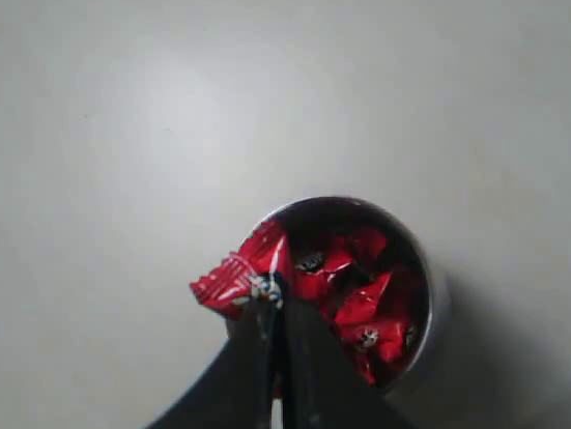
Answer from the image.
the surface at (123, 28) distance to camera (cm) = 32
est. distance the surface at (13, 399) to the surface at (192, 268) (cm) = 12
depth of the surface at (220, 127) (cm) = 28
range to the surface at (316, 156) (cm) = 26
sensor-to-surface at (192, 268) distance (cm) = 26
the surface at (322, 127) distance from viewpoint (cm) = 26
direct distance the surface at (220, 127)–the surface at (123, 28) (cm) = 11
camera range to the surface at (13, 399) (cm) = 28
